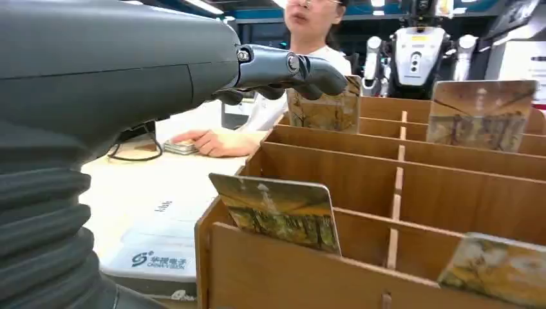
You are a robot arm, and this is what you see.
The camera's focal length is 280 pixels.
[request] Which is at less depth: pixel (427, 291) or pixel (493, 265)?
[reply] pixel (493, 265)
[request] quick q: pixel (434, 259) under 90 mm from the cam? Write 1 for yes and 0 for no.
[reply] 0
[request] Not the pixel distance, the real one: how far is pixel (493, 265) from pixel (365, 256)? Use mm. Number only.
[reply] 72
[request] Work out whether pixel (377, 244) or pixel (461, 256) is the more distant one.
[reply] pixel (377, 244)
